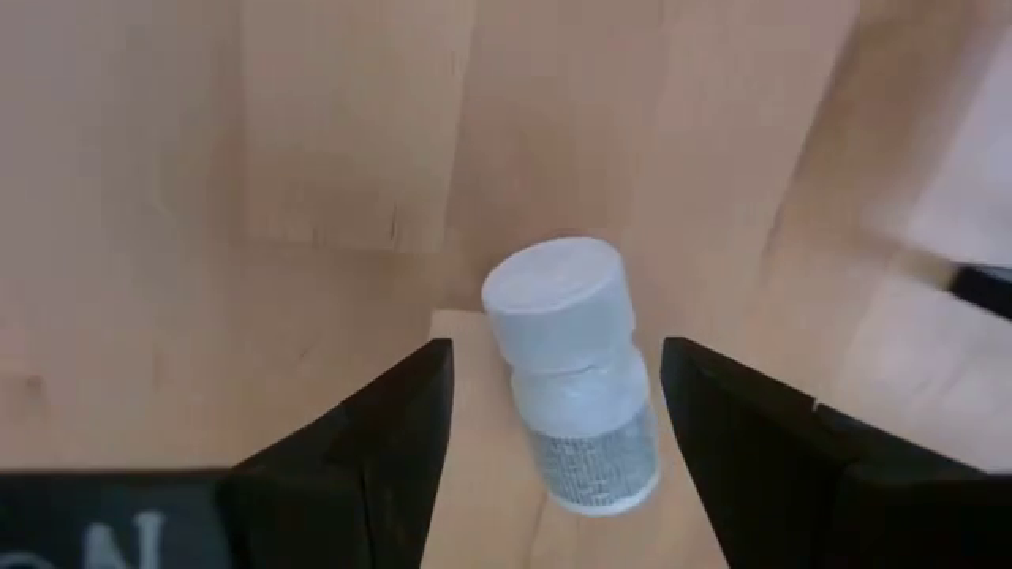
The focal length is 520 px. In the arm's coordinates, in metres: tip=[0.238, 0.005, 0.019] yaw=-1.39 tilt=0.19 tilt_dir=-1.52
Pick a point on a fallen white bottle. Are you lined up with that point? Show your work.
Fallen white bottle: at (571, 384)
Going straight down, the gripper lands at: (548, 364)
Gap right in the image ≈ 0.005 m
Gap up in the image ≈ -0.005 m
Image right, in the arm's axes = (cos(yaw), sin(yaw)) = (cos(-1.39), sin(-1.39)) = (0.180, -0.984)
Image up, in the arm's axes = (-sin(yaw), cos(yaw)) = (0.984, 0.180)
Move = gap right × image right + gap up × image up = 0.005 × (0.180, -0.984) + (-0.005) × (0.984, 0.180) = (-0.004, -0.006) m
Goal = tip + move = (0.238, 0.005) + (-0.004, -0.006) = (0.234, -0.001) m
Distance to move = √((-0.004)² + (-0.006)²) = 0.007 m
Lined up (within 0.02 m)? 0.007 < 0.02, so yes
